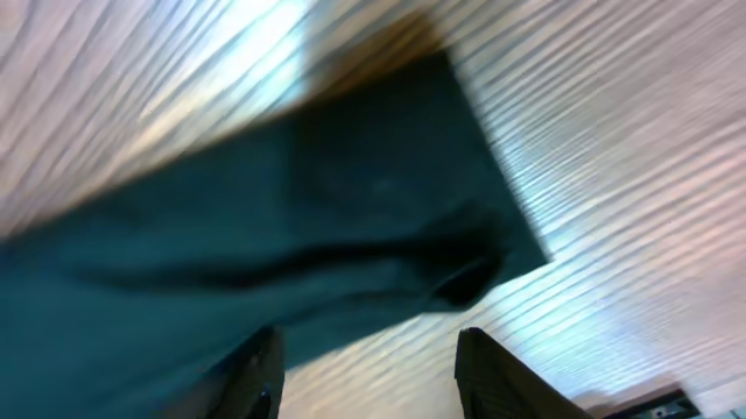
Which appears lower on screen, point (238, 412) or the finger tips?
Point (238, 412).

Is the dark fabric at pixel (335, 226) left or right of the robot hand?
Left.

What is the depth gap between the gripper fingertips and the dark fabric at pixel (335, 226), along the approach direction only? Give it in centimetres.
9.6 cm.

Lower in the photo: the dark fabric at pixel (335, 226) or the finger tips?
The finger tips.

